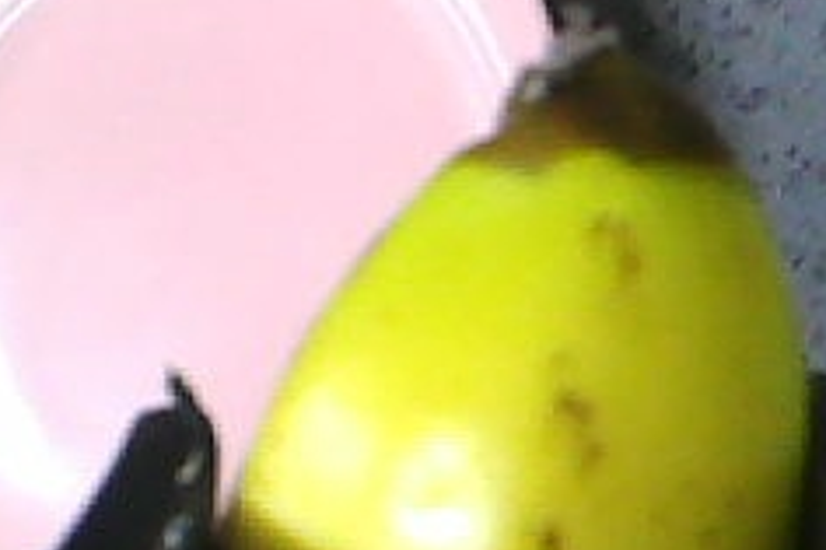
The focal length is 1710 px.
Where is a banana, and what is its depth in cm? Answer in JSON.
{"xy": [509, 527], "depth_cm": 8.6}
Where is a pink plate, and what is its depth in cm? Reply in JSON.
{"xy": [106, 106], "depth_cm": 34.1}
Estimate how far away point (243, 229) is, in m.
0.314
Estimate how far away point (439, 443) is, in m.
0.088
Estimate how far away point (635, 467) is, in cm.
8.7
